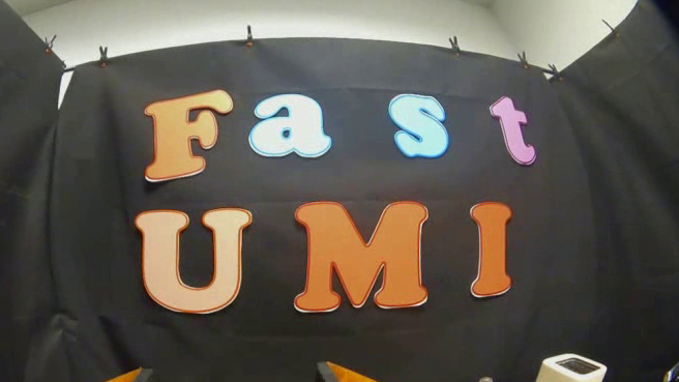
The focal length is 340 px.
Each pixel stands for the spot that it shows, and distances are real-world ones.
From pixel 302,15 to pixel 290,79 it is 124.5 cm.
Pixel 227,147 lies at a distance from pixel 252,381 of about 79.6 cm.
From the lens, pixel 96,244 is about 80.0 cm away.
The photo places pixel 290,79 at a depth of 109.0 cm.
In camera coordinates, pixel 351,92 has a depth of 109.1 cm.
Of pixel 302,15 and pixel 227,147, the one sitting further away is pixel 302,15.
Measured from the camera, pixel 252,381 is 75.1 cm away.
